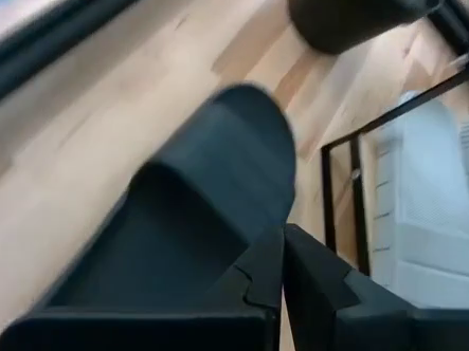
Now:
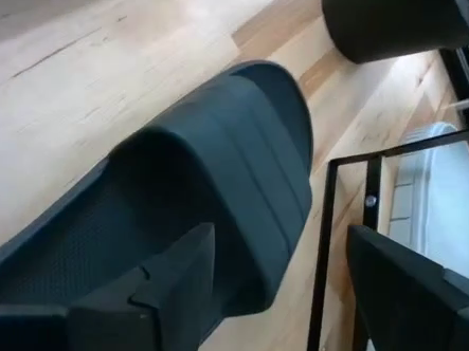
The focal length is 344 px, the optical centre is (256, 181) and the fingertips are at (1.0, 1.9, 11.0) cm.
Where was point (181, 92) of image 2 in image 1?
[177, 125]
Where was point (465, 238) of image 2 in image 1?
[453, 189]
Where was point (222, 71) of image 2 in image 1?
[205, 101]
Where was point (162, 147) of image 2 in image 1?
[160, 174]
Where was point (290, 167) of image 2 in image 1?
[269, 167]
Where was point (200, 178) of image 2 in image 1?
[192, 189]
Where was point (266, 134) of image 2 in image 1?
[240, 146]
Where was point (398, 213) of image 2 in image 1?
[382, 179]
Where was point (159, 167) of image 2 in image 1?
[165, 187]
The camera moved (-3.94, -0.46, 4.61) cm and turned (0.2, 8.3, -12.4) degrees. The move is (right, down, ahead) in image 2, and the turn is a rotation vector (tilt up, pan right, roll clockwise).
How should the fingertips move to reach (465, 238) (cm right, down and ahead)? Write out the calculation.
Match in image 1: (453, 189)
Lens distortion: small
With the camera's turn undone = (453, 189) rotated by (-0.2, -8.3, 12.4) degrees = (386, 224)
Shift in x = 386 − 465 = -79 px
Pixels from centre = 386 − 256 = 130 px
Depth = (focal length × move right − pixels from centre × move ahead) ÷ shift = (344 × (-3.94) − 130 × 4.61) ÷ (-79) = (-1355.36 − 599.3) ÷ (-79) = -1954.66 ÷ (-79) = 24.7 cm
Right of the camera ≈ 15.1 cm
Down from the camera ≈ 4.2 cm
Offset = (right, down, depth) − fingertips = (15.1, 4.2, 24.7) − (1.0, 1.9, 11.0) = (14.1, 2.3, 13.7) cm
Would closing now pinch that exact spot? no
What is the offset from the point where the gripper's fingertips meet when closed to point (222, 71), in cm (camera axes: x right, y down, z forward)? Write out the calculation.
Match in image 1: (205, 101)
Lens distortion: small
With the camera's turn undone = (205, 101) rotated by (-0.2, -8.3, 12.4) degrees = (172, 85)
Shift in x = 172 − 222 = -50 px
Pixels from centre = 172 − 256 = -84 px
Depth = (focal length × move right − pixels from centre × move ahead) ÷ shift = (344 × (-3.94) − (-84) × 4.61) ÷ (-50) = (-1355.36 − (-387.24)) ÷ (-50) = -968.12 ÷ (-50) = 19.4 cm
Right of the camera = (x − centre x) × depth ÷ focal length = (222 − 256) × 19.4 ÷ 344 = -1.9 cm
Down from the camera = (y − centre y) × depth ÷ focal length = (71 − 181) × 19.4 ÷ 344 = -6.2 cm
Offset = (right, down, depth) − fingertips = (-1.9, -6.2, 19.4) − (1.0, 1.9, 11.0) = (-2.9, -8.1, 8.4) cm
Would closing now pinch that exact spot? no
